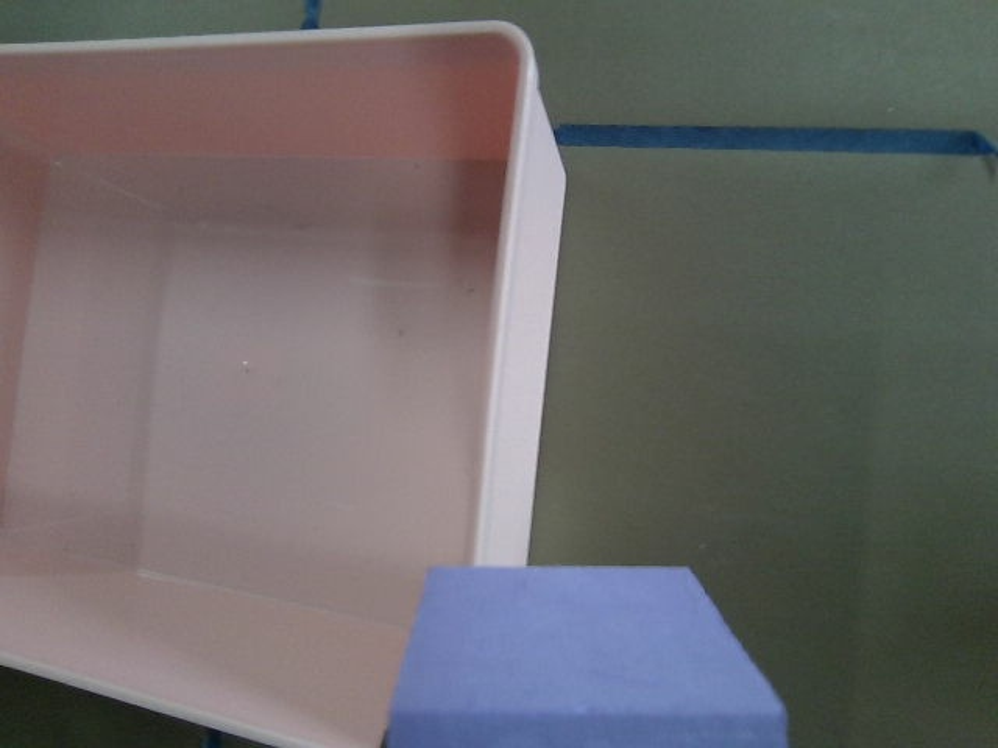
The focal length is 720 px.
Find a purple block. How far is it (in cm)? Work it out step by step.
Position in the image: (535, 655)
Edges: (406, 657), (747, 657)
Size in the image = 747 - 406 = 341 px
Actual size ≈ 4.4 cm
Depth = focal length × actual size / size in the image = 720 × 4.4 / 341 = 9.3 cm
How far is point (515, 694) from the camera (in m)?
0.09
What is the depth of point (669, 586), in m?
0.11
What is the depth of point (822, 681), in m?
0.29
